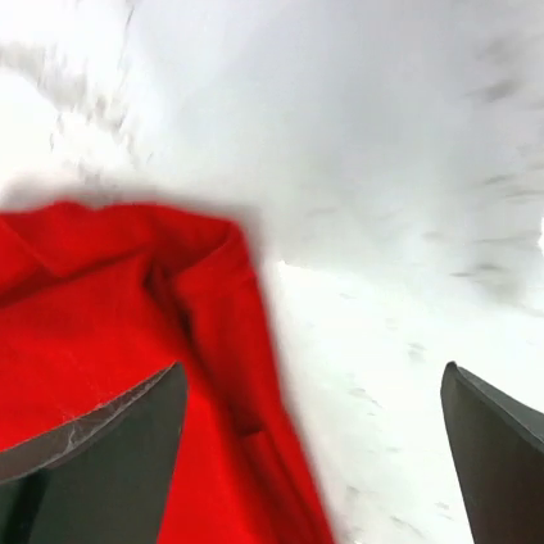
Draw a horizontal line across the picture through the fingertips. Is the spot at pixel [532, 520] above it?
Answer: No.
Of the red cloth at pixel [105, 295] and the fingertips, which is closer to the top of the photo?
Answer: The red cloth at pixel [105, 295].
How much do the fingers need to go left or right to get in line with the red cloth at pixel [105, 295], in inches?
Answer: 3.4 in to the left.
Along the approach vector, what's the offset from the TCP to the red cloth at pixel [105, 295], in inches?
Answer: Roughly 2.4 in.
